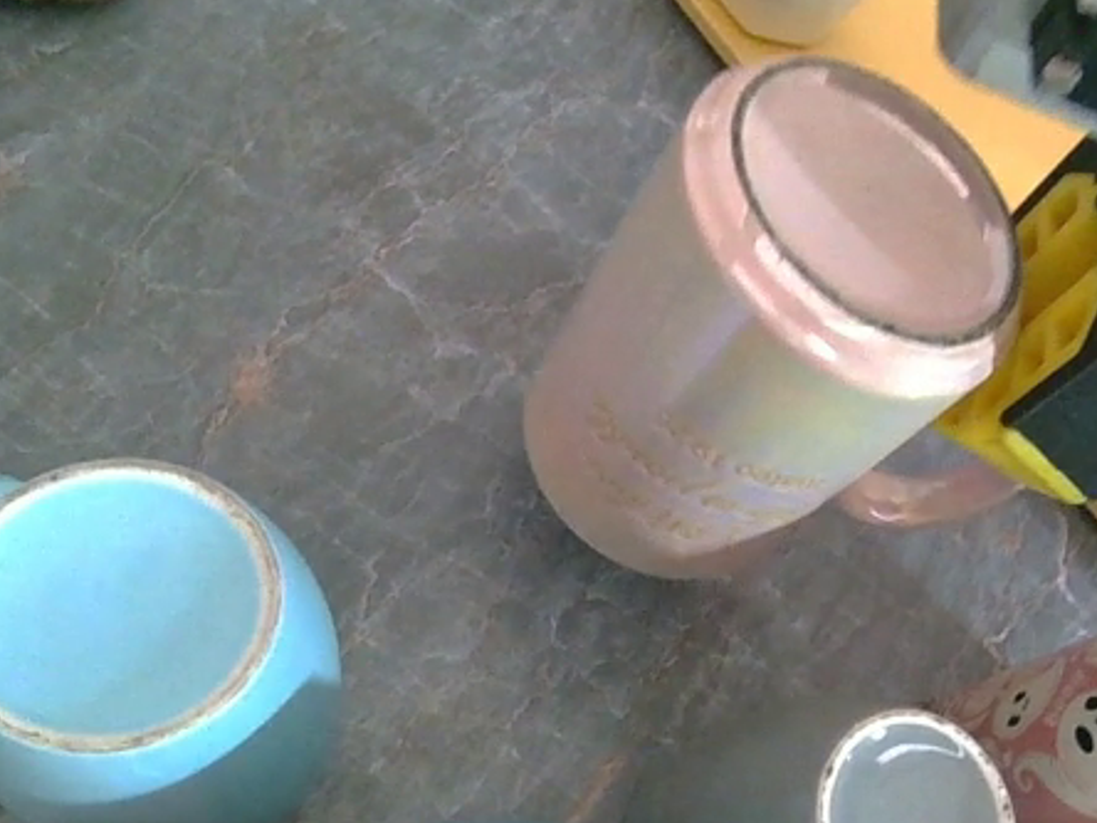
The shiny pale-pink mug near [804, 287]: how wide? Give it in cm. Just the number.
11.5

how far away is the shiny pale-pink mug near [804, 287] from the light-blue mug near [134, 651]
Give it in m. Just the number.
0.140

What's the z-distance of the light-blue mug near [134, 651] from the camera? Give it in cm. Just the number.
17.6

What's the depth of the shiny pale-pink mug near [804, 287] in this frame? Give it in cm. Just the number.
18.1

